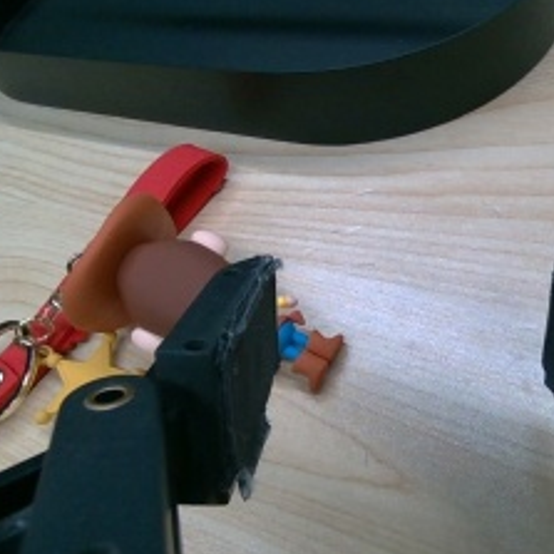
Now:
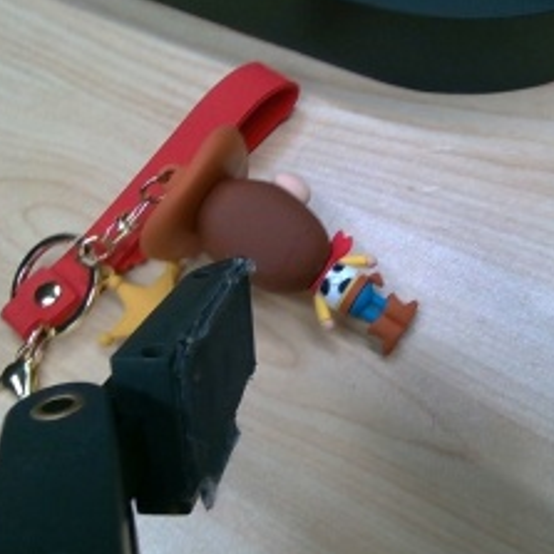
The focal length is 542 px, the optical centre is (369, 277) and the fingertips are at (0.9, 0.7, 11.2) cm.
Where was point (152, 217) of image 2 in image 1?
[69, 284]
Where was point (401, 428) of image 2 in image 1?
[333, 466]
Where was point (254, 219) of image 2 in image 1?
[171, 275]
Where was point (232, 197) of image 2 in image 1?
[146, 257]
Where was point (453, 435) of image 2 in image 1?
[388, 466]
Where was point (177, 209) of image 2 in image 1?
[93, 275]
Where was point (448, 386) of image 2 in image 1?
[380, 415]
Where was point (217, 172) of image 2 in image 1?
[132, 235]
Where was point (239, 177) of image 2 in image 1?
[158, 240]
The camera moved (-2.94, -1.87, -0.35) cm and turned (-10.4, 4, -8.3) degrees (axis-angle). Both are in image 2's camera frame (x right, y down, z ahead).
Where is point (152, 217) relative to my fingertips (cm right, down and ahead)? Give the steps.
In image 1: (69, 284)
Lens distortion: small
With the camera's turn undone = (69, 284) rotated by (10.4, -4, 8.3) degrees = (20, 134)
Disparity in x = 20 − 152 = -132 px
Pixels from centre = 20 − 369 = -349 px
Depth = (focal length × move right − pixels from centre × move ahead) / disparity = (542 × (-2.94) − (-349) × (-0.35)) / (-132) = (-1593.48 − 122.15) / (-132) = -1715.63 / (-132) = 13.0 cm
Right of the camera = (x − centre x) × depth / focal length = (152 − 369) × 13.0 / 542 = -5.2 cm
Down from the camera = (y − centre y) × depth / focal length = (217 − 277) × 13.0 / 542 = -1.4 cm
From the fingertips = (right, down, depth) − fingertips = (-5.2, -1.4, 13.0) − (0.9, 0.7, 11.2) = (-6.1, -2.1, 1.8) cm
Between the fingers? no
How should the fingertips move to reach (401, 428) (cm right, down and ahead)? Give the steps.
In image 1: (333, 466)
Lens distortion: small
With the camera's turn undone = (333, 466) rotated by (10.4, -4, 8.3) degrees = (278, 353)
Disparity in x = 278 − 401 = -123 px
Pixels from centre = 278 − 369 = -91 px
Depth = (focal length × move right − pixels from centre × move ahead) / disparity = (542 × (-2.94) − (-91) × (-0.35)) / (-123) = (-1593.48 − 31.85) / (-123) = -1625.33 / (-123) = 13.2 cm
Right of the camera = (x − centre x) × depth / focal length = (401 − 369) × 13.2 / 542 = 0.8 cm
Down from the camera = (y − centre y) × depth / focal length = (428 − 277) × 13.2 / 542 = 3.7 cm
From the fingertips = (right, down, depth) − fingertips = (0.8, 3.7, 13.2) − (0.9, 0.7, 11.2) = (-0.1, 3.0, 2.0) cm
Between the fingers? no
